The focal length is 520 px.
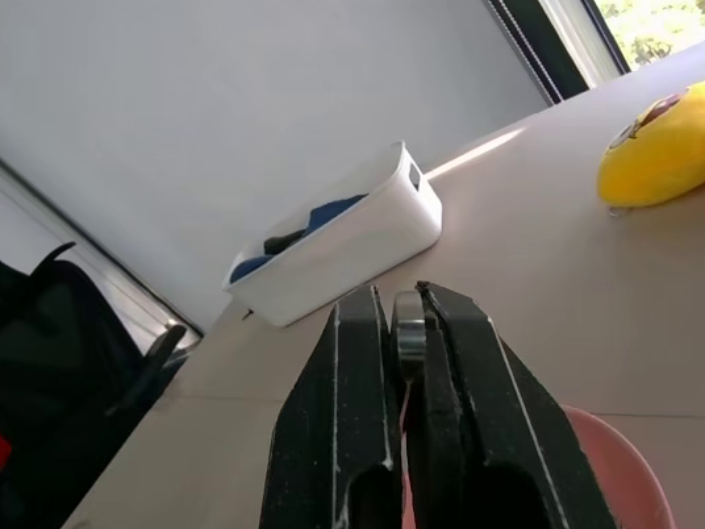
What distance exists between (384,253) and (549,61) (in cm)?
42.9

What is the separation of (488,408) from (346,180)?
1.909 ft

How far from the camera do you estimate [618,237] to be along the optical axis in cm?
34.8

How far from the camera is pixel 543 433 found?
61mm

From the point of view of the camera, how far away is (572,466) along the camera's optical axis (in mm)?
58

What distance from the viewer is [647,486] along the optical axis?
7.51 inches

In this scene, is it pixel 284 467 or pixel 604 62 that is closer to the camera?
pixel 284 467

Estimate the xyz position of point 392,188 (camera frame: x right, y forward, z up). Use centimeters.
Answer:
(3.9, 50.1, 7.3)

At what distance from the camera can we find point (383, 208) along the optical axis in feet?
1.68

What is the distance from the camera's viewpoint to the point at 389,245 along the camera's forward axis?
53.5cm

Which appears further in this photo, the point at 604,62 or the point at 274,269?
the point at 604,62

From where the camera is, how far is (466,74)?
2.807 feet

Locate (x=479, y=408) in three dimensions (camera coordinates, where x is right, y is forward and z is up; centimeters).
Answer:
(1.5, 6.2, -1.7)

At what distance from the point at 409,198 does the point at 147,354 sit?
77.2cm

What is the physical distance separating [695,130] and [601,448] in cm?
21.6

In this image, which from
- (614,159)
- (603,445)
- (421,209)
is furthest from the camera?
(421,209)

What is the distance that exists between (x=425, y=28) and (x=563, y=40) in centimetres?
21.2

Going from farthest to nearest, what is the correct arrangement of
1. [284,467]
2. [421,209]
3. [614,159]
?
[421,209]
[614,159]
[284,467]

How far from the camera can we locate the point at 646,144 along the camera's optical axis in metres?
0.34

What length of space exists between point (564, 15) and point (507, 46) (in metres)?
0.09

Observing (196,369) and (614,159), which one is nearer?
(614,159)

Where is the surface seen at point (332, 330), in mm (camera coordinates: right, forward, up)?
(-3, 77, -10)

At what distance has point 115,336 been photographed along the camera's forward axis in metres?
1.13
